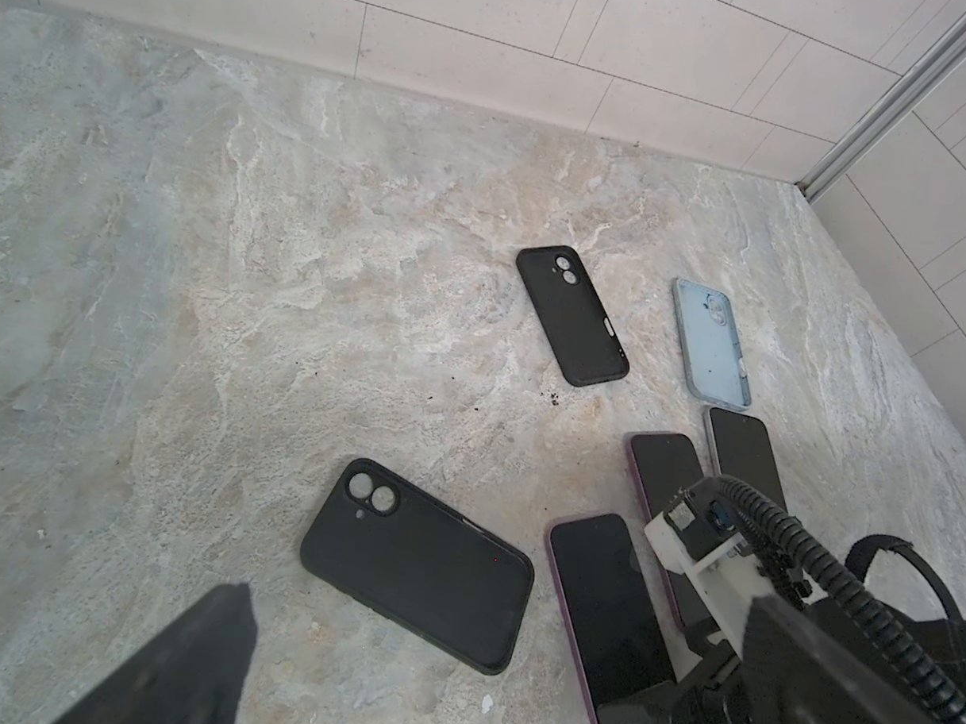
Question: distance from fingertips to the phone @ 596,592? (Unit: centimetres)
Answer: ~33.0 centimetres

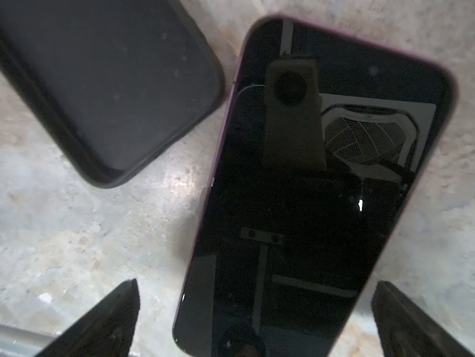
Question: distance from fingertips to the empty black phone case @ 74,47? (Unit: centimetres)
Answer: ~11.6 centimetres

